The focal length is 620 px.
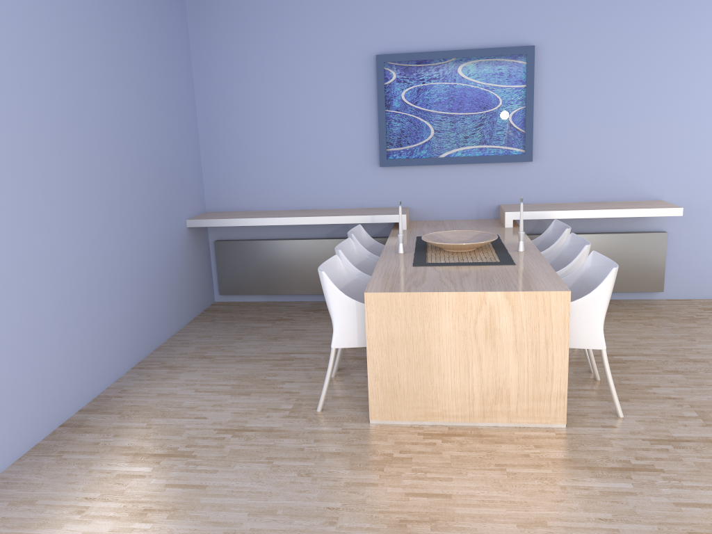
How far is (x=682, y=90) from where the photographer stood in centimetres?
483

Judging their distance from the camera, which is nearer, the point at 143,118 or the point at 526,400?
the point at 526,400

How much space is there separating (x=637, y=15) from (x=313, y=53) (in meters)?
2.55

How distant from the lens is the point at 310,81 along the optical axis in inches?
204

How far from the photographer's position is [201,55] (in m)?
5.26

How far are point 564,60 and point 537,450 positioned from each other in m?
3.29

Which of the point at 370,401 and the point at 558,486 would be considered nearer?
the point at 558,486

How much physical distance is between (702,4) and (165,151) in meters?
4.25

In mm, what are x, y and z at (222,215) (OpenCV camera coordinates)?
(-1137, -437, 5267)

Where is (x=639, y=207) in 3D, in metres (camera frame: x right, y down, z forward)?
(2.16, -0.45, 4.70)

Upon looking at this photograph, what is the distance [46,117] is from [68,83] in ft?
1.03

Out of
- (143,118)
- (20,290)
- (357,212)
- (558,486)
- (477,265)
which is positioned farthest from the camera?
(357,212)

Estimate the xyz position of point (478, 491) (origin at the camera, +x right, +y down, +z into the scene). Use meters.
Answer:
(0.52, 0.95, 2.62)

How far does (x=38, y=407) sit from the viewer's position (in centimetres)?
322

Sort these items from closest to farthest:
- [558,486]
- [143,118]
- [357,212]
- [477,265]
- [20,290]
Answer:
[558,486], [20,290], [477,265], [143,118], [357,212]

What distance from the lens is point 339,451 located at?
2.99 metres

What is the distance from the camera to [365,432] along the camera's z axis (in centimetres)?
317

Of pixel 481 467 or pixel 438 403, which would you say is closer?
pixel 481 467

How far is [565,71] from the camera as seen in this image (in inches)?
193

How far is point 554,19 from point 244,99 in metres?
2.60

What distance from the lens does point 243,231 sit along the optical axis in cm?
556

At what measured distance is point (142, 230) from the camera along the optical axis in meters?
4.36

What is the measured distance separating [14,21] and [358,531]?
9.53 ft
